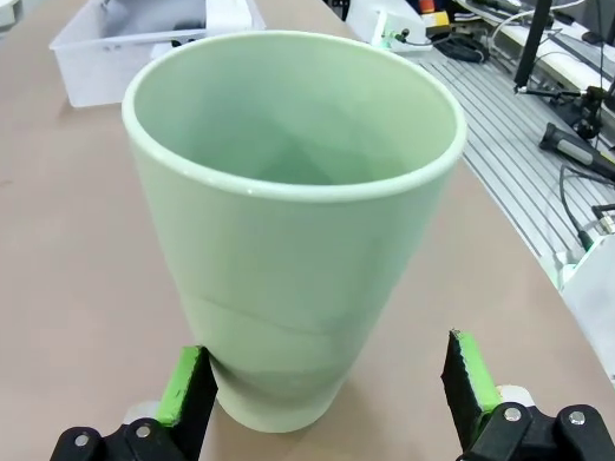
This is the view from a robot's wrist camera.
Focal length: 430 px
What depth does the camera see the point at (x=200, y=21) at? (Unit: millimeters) 510 mm.
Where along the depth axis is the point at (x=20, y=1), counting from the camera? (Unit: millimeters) 874 mm.
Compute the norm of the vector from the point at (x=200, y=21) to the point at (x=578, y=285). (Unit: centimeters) 56.3 cm.
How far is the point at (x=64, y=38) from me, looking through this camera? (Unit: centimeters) 35.5 cm.
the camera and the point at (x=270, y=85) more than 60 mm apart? Yep.
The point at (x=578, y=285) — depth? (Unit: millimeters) 399 mm.
